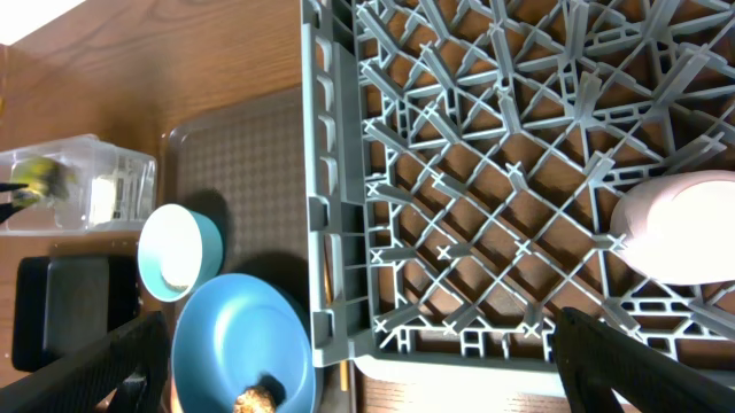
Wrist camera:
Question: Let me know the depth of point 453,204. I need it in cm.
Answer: 34.8 cm

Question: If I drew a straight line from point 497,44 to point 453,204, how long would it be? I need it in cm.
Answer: 14.0 cm

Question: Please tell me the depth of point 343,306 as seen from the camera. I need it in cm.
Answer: 33.3 cm

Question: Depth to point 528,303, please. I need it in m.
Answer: 0.307 m

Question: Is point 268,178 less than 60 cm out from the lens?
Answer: yes

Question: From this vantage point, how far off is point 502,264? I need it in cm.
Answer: 32.9 cm

